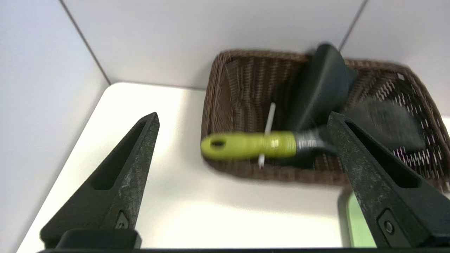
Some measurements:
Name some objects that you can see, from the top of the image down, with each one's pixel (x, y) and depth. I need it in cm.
1. brown wicker basket: [242, 85], 38.3 cm
2. white stick: [268, 127], 37.8 cm
3. green plastic object: [232, 146], 24.5 cm
4. green plastic object: [360, 235], 29.6 cm

